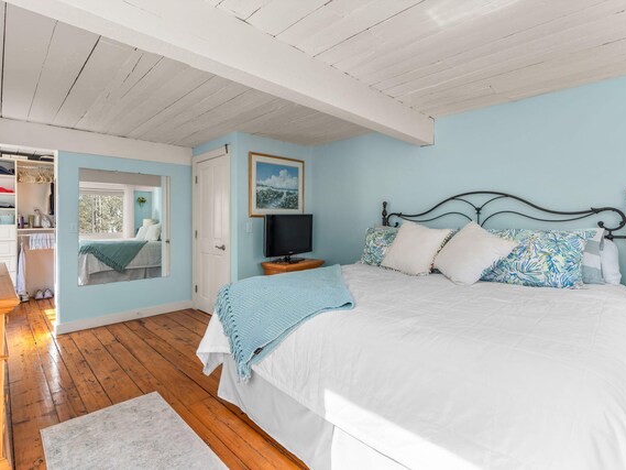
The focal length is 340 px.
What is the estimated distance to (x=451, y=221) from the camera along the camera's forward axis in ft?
10.6

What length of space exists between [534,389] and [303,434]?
112 centimetres

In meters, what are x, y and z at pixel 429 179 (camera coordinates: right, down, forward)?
(1.13, -0.54, 3.38)

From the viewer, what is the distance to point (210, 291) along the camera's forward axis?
4208mm

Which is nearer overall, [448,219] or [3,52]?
[3,52]

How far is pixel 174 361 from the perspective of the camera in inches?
113

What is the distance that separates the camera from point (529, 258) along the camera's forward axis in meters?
2.31

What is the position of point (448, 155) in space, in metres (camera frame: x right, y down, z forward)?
(1.26, -0.74, 3.25)

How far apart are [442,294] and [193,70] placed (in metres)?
2.10

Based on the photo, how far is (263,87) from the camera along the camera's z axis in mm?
1859

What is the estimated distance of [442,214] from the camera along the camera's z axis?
3289 millimetres

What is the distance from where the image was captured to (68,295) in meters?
3.58

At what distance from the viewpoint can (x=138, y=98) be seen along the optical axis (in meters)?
2.67

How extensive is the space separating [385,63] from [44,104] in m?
2.79

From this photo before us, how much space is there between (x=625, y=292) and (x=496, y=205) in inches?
41.9

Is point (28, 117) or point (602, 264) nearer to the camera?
point (602, 264)

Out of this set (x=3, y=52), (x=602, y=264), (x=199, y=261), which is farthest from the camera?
(x=199, y=261)

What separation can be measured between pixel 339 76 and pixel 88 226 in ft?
10.6

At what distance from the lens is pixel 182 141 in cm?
408

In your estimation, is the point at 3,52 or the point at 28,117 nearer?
the point at 3,52

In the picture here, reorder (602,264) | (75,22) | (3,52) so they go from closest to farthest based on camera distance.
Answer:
1. (75,22)
2. (3,52)
3. (602,264)

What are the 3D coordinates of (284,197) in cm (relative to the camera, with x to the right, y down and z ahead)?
(-37, -47, 427)

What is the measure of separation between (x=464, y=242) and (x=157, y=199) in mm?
3544
